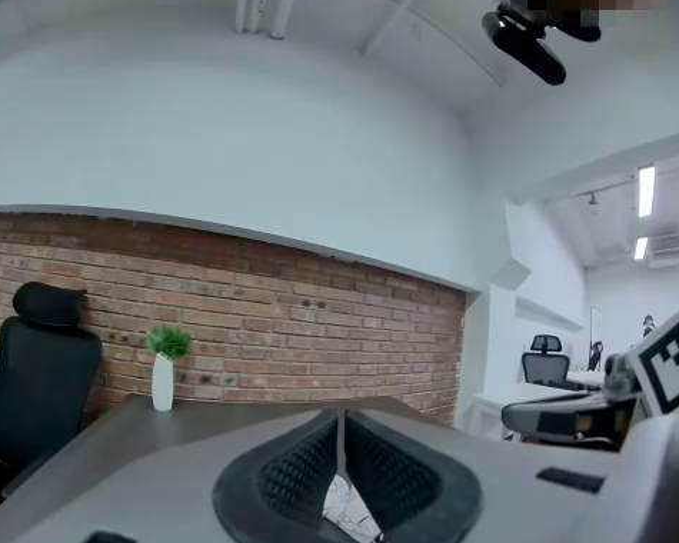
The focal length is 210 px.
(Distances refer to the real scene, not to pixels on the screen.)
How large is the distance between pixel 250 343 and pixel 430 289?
3.491ft

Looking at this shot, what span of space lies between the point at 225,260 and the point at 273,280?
218 millimetres

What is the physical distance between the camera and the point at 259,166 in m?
0.832

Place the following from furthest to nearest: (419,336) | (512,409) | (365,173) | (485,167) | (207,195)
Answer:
1. (485,167)
2. (419,336)
3. (365,173)
4. (207,195)
5. (512,409)

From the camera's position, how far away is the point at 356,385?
0.960 meters

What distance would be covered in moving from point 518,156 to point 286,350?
207.9 centimetres

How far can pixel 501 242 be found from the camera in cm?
125.5

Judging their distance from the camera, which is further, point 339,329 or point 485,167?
point 485,167

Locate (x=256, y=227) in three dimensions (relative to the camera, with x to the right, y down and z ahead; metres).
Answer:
(-0.306, -0.167, 0.779)

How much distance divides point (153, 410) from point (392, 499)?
0.864 metres

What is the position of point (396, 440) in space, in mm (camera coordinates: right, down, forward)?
(22, 63, 65)

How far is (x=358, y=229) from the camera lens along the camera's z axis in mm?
964

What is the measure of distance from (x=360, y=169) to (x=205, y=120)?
74.6cm

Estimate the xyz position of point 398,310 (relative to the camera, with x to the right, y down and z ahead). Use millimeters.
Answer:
(323, 212, 1147)

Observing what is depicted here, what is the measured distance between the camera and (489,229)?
134.2cm

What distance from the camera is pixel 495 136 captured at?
4.968ft

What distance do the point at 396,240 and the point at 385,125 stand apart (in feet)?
2.523

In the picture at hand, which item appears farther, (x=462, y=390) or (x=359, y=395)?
(x=462, y=390)

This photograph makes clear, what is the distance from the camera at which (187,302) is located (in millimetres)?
739

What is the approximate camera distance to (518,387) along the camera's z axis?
116.7 centimetres

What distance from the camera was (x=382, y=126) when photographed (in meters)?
1.199

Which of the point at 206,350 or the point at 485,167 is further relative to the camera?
the point at 485,167

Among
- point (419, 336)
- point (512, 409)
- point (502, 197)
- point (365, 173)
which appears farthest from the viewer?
point (502, 197)
